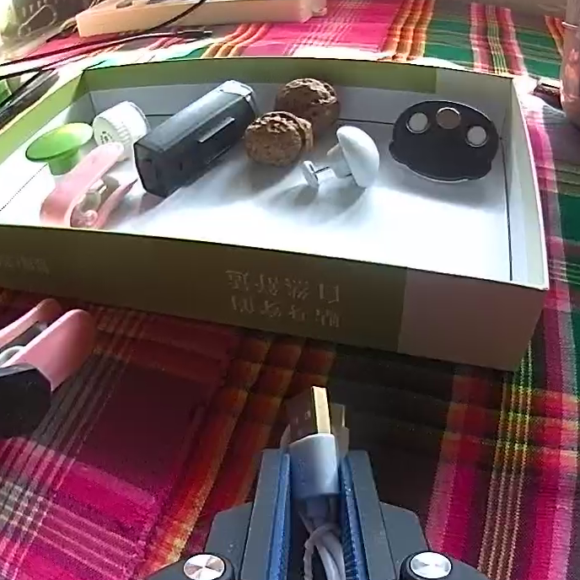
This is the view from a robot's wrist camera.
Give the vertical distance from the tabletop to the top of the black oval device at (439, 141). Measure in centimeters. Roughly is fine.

The top of the black oval device at (439, 141) is 3 centimeters above the tabletop.

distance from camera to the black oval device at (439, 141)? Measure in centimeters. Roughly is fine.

The depth of the black oval device at (439, 141) is 21 centimeters.

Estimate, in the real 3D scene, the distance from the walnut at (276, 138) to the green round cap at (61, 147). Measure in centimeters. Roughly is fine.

Between the walnut at (276, 138) and the green round cap at (61, 147), the distance is 9 centimeters.

